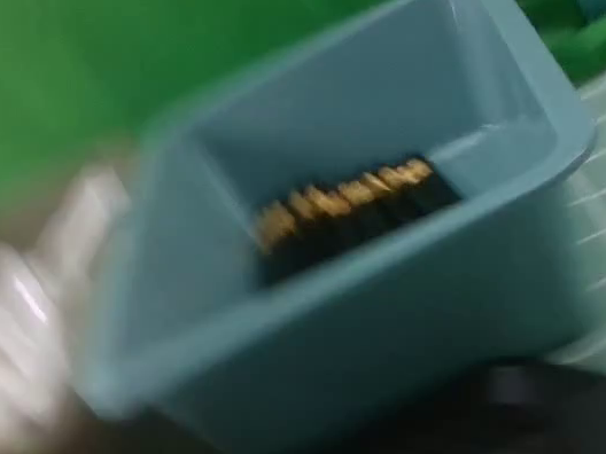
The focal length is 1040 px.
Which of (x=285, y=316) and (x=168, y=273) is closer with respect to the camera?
(x=285, y=316)

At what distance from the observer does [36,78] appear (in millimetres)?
694

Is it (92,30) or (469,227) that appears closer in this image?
(469,227)

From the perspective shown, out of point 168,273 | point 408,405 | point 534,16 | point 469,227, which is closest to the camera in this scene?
point 469,227

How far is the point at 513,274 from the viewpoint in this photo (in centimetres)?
39.7

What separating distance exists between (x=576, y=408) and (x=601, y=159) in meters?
0.236

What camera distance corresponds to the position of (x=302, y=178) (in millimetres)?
658

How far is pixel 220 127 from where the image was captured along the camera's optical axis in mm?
648

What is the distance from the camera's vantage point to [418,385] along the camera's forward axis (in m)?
0.433

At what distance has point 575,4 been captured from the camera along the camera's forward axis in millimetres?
656

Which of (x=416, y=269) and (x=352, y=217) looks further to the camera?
(x=352, y=217)

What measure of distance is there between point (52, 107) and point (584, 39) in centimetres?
34.3

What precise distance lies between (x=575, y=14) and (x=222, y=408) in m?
0.376

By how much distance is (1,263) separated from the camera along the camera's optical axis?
585 mm

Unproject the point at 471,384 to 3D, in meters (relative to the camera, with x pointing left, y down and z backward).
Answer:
(-0.068, 0.064, -0.412)

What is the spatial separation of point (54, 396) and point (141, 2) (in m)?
0.277

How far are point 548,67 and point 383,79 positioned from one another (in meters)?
0.219

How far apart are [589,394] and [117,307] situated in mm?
210

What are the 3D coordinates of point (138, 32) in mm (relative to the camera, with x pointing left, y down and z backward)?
(102, -121, -678)

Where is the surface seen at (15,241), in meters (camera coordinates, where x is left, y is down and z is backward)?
(0.177, 0.010, -0.669)

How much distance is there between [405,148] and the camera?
25.49 inches

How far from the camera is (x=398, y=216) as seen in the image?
55.6 centimetres

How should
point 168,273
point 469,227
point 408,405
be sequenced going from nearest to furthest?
1. point 469,227
2. point 408,405
3. point 168,273
